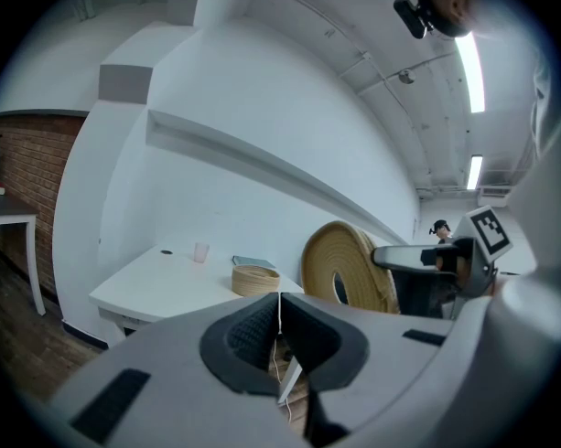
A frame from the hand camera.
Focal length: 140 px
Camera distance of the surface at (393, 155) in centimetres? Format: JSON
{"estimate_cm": 198.7}
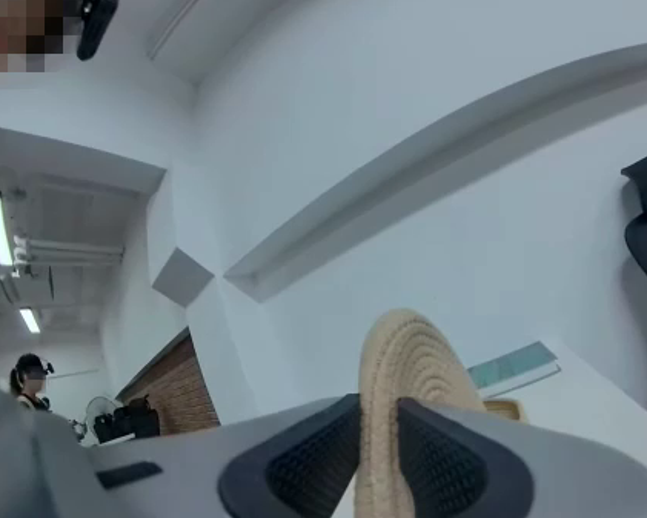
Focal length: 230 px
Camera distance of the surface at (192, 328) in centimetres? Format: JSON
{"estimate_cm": 117.3}
